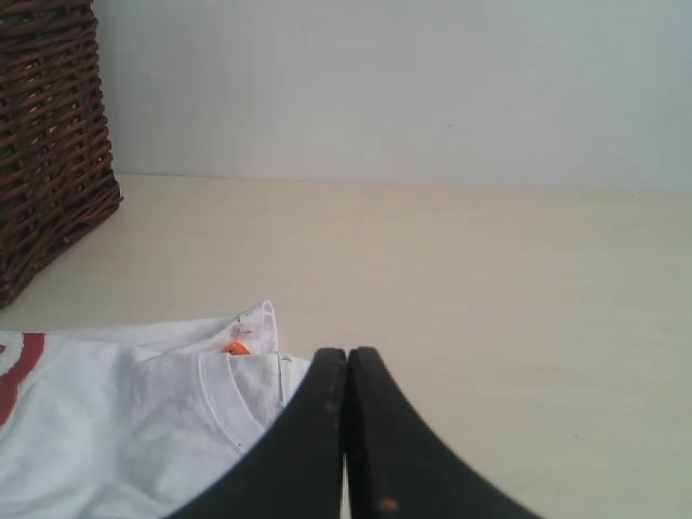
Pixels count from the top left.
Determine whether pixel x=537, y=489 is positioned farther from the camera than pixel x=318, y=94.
nope

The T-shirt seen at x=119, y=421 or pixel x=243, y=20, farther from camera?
pixel x=243, y=20

